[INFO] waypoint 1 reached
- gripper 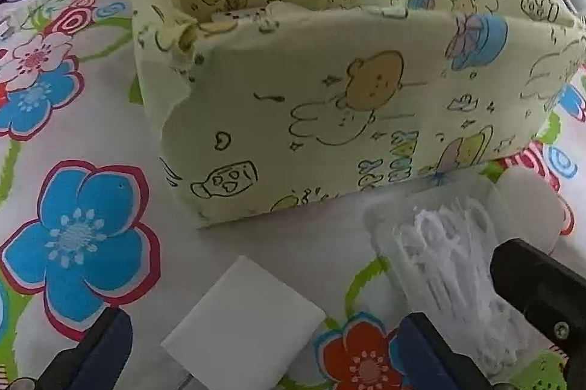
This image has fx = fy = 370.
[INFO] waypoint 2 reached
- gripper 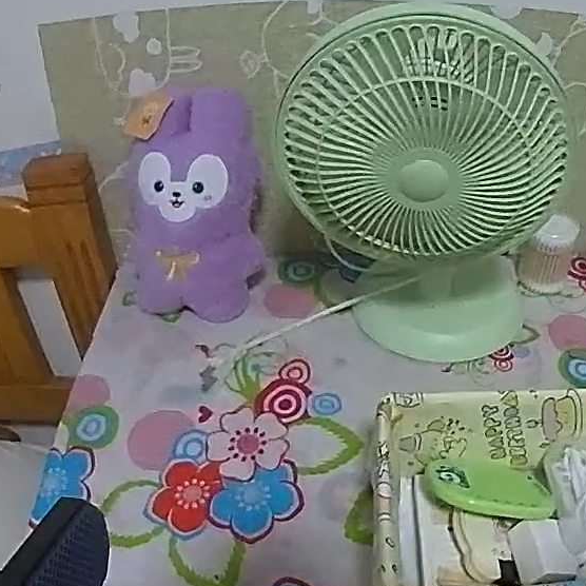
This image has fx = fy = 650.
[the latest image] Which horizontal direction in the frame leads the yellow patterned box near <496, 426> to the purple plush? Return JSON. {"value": "left"}
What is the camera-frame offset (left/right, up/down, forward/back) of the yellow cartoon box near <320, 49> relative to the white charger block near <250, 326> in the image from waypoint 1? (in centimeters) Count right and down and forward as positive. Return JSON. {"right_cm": 1.9, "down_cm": -8.0, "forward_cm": -3.6}
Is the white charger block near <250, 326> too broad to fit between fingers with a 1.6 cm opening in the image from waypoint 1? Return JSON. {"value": true}
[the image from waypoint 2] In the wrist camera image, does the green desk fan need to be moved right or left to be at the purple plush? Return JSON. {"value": "left"}
